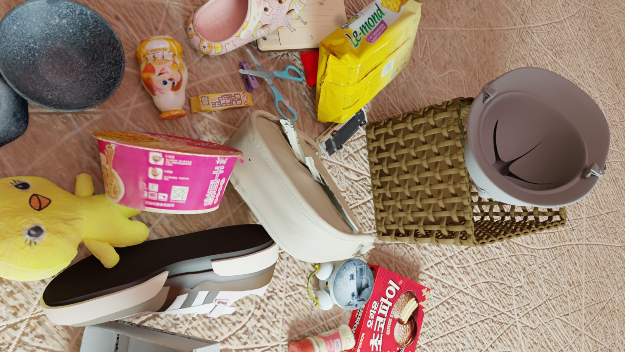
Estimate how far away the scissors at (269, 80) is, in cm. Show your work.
Edge pixels: (246, 48), (295, 121)
Actual size across the view: about 14.0 cm
Apparent size = sqrt((295 - 246)^2 + (121 - 48)^2) = 88 px
Focal length: about 450 px
Distance from the camera = focal length * actual size / apparent size = 450 * 14.0 / 88 = 71.6 cm
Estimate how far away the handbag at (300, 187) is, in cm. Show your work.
Edge pixels: (251, 113), (355, 257)
Actual size across the view: about 25.4 cm
Apparent size = sqrt((355 - 251)^2 + (257 - 113)^2) = 178 px
Distance from the camera = focal length * actual size / apparent size = 450 * 25.4 / 178 = 64.2 cm
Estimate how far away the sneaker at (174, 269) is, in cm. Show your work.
Edge pixels: (40, 305), (278, 260)
Actual size across the view: about 31.7 cm
Apparent size = sqrt((278 - 40)^2 + (305 - 260)^2) = 242 px
Distance from the camera = focal length * actual size / apparent size = 450 * 31.7 / 242 = 58.9 cm
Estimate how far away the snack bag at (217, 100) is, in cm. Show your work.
Edge pixels: (190, 104), (252, 98)
Actual size across the view: about 9.4 cm
Apparent size = sqrt((252 - 190)^2 + (104 - 98)^2) = 62 px
Distance from the camera = focal length * actual size / apparent size = 450 * 9.4 / 62 = 68.2 cm
